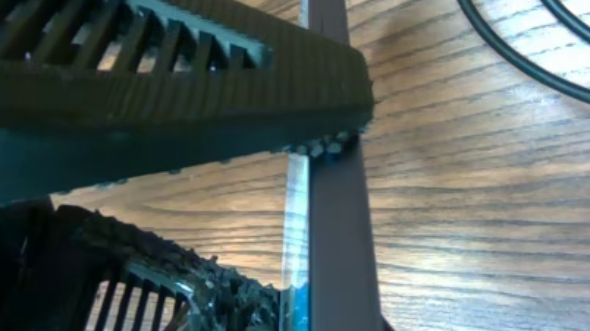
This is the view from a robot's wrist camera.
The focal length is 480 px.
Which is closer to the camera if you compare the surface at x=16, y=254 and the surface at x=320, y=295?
The surface at x=320, y=295.

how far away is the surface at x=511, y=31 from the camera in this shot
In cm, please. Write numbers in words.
Nineteen centimetres.

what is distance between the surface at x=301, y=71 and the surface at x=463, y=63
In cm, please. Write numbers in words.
Fifteen centimetres.

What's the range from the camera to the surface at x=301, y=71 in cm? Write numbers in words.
Six centimetres.

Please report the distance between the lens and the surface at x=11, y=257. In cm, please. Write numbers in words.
Twelve centimetres.

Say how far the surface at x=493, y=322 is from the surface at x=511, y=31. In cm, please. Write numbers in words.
Twelve centimetres.

